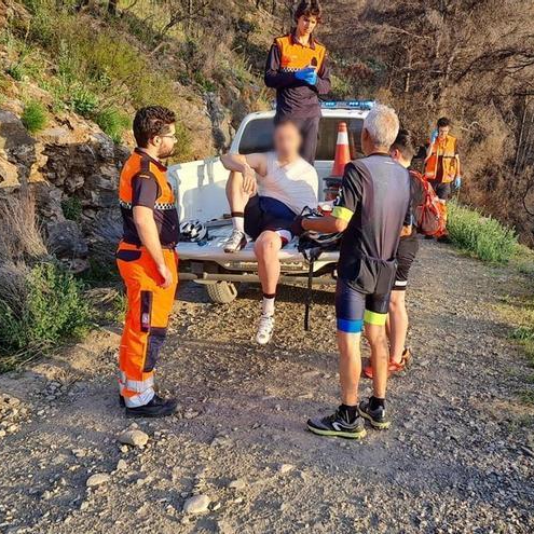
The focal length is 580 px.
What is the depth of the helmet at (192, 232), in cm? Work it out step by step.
Edge pixels: (180, 231), (207, 231)
Actual size ≈ 24.5 cm
Size in the image = 207 - 180 = 27 px
Distance = focal length * actual size / size in the image = 580 * 24.5 / 27 = 526.3 cm
